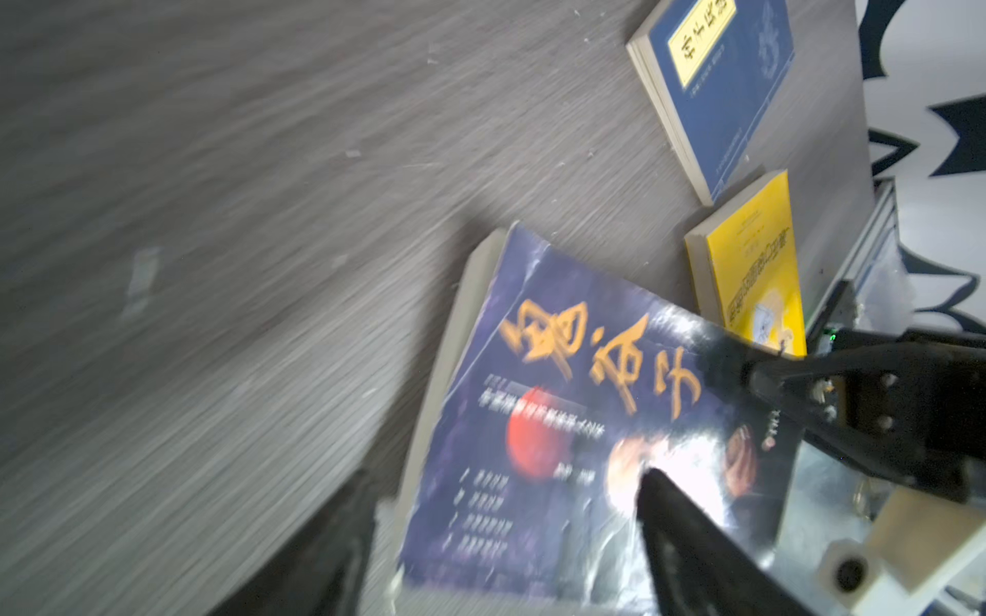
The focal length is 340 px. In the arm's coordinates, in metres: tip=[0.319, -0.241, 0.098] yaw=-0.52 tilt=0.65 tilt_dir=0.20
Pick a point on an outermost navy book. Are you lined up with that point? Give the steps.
Outermost navy book: at (587, 388)
Going straight down, the gripper lands at: (443, 428)
Gap right in the image ~ 0.066 m
Gap up in the image ~ 0.007 m
Image right, in the arm's axes = (cos(yaw), sin(yaw)) = (cos(-0.52), sin(-0.52)) = (0.868, -0.497)
Image up, in the arm's axes = (-sin(yaw), cos(yaw)) = (0.497, 0.868)
Move = gap right * image right + gap up * image up = 0.066 * (0.868, -0.497) + 0.007 * (0.497, 0.868) = (0.061, -0.027) m
Target = tip + move = (0.319, -0.241) + (0.061, -0.027) = (0.380, -0.268) m
Length of the move = sqrt(0.061**2 + (-0.027)**2) = 0.067 m
Lined up (within 0.02 m)? 0.067 >= 0.02, so no
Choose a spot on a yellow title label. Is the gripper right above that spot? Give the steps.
Yellow title label: at (700, 31)
Going straight down, the gripper lands at: (443, 428)
Gap right in the image ~ 0.195 m
Gap up in the image ~ 0.213 m
Image right, in the arm's axes = (cos(yaw), sin(yaw)) = (cos(-0.52), sin(-0.52)) = (0.868, -0.497)
Image up, in the arm's axes = (-sin(yaw), cos(yaw)) = (0.497, 0.868)
Move = gap right * image right + gap up * image up = 0.195 * (0.868, -0.497) + 0.213 * (0.497, 0.868) = (0.275, 0.088) m
Target = tip + move = (0.319, -0.241) + (0.275, 0.088) = (0.594, -0.153) m
Length of the move = sqrt(0.275**2 + 0.088**2) = 0.289 m
Lined up (within 0.02 m)? 0.289 >= 0.02, so no
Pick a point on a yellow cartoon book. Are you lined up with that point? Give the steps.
Yellow cartoon book: at (741, 247)
Going straight down, the gripper lands at: (443, 428)
Gap right in the image ~ 0.267 m
Gap up in the image ~ 0.077 m
Image right, in the arm's axes = (cos(yaw), sin(yaw)) = (cos(-0.52), sin(-0.52)) = (0.868, -0.497)
Image up, in the arm's axes = (-sin(yaw), cos(yaw)) = (0.497, 0.868)
Move = gap right * image right + gap up * image up = 0.267 * (0.868, -0.497) + 0.077 * (0.497, 0.868) = (0.270, -0.066) m
Target = tip + move = (0.319, -0.241) + (0.270, -0.066) = (0.589, -0.307) m
Length of the move = sqrt(0.270**2 + (-0.066)**2) = 0.278 m
Lined up (within 0.02 m)? 0.278 >= 0.02, so no
